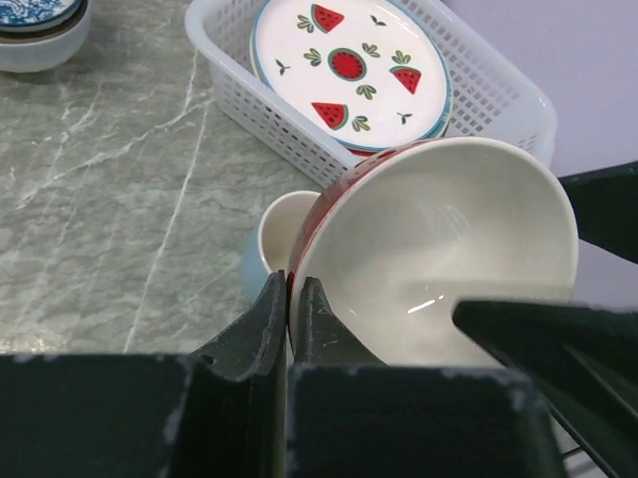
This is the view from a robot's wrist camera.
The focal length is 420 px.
> What is the distance between the watermelon plate at <349, 65> and the bin at <264, 118>, measured point to point?
It comes to 4.5in.
> depth of the bin at <264, 118>
14.7in.
> How far away does the watermelon plate at <349, 65> sit from the point where this was shot?
Estimated at 16.5in.
> What distance is the bowl at <445, 246> from the camera at?
It's about 7.4in away.
> Depth comparison between the spot at <299, 11> and the spot at <636, 230>: which is farther?
The spot at <299, 11> is deeper.
